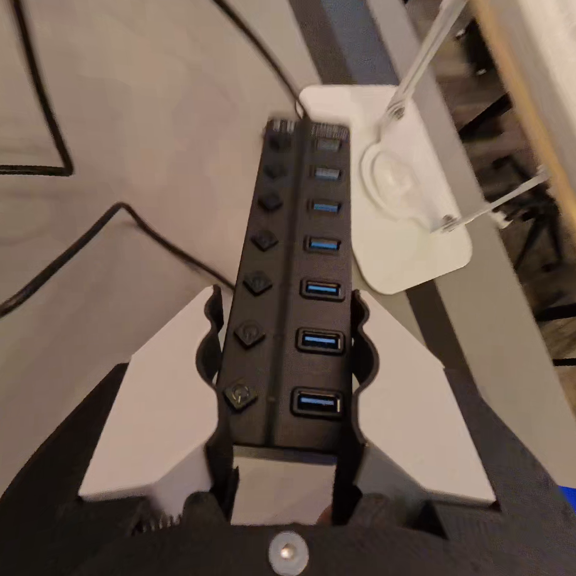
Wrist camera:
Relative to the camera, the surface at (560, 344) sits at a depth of 176.2 centimeters.
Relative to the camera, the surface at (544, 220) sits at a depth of 163.5 centimeters.
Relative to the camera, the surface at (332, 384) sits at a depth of 11.1 centimeters.
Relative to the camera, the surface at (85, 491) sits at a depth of 5.7 centimeters.
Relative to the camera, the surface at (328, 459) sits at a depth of 10.2 centimeters.
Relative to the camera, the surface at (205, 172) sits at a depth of 29.5 centimeters.
